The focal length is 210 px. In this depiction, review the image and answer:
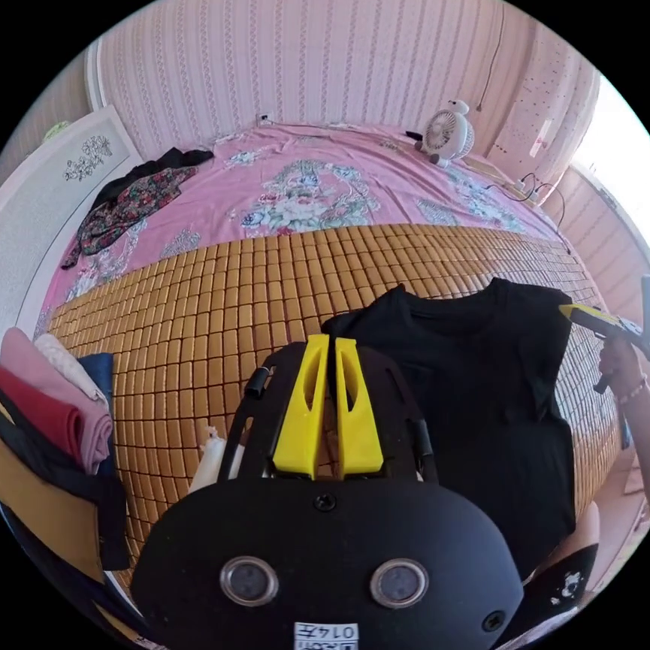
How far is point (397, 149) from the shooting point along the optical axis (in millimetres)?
742

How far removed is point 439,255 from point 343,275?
0.235 m

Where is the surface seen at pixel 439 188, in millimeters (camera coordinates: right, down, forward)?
(392, -480, 586)

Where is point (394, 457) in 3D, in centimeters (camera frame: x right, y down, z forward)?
(2.3, 4.3, 5.9)

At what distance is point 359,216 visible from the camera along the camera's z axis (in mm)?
478

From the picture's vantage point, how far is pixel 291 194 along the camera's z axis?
0.522 meters

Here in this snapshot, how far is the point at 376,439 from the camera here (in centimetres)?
6.5

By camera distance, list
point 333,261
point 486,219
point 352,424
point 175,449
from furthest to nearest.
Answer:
1. point 486,219
2. point 333,261
3. point 175,449
4. point 352,424

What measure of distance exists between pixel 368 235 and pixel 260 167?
1.689 feet

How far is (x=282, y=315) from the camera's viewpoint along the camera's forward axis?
339 mm

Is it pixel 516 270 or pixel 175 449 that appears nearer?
pixel 175 449

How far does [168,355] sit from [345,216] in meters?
0.472

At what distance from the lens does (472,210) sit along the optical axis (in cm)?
55.1

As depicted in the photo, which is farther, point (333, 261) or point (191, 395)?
point (333, 261)

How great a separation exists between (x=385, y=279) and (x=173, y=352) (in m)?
0.393

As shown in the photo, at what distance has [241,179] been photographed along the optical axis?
0.573m

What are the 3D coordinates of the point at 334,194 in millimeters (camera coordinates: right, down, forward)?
(22, -359, 522)

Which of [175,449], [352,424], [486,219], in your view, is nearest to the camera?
[352,424]

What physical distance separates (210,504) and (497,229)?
0.849m

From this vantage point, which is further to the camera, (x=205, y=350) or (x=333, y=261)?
(x=333, y=261)

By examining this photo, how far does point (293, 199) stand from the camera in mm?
508

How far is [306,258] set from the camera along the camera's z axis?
1.324ft

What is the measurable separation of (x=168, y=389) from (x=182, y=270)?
0.819 ft
